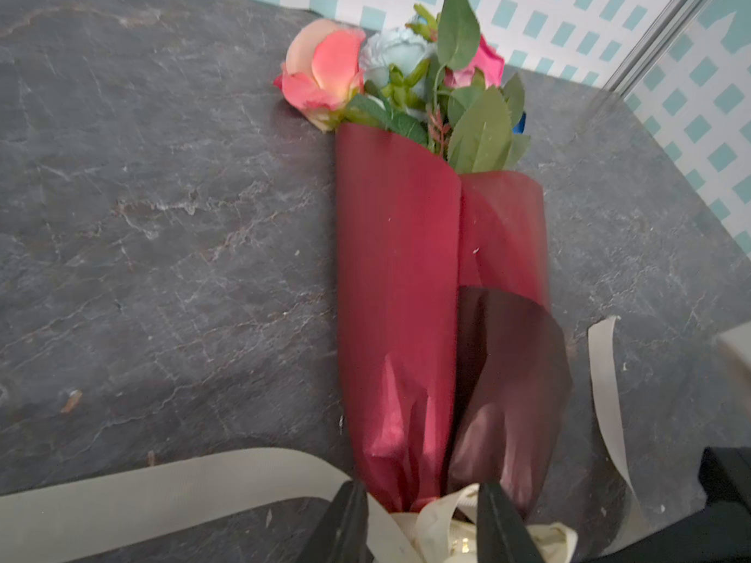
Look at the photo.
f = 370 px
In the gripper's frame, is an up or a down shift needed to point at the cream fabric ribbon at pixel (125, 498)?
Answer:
It's down in the gripper's frame.
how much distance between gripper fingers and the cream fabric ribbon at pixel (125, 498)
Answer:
About 12.9 cm straight-line.
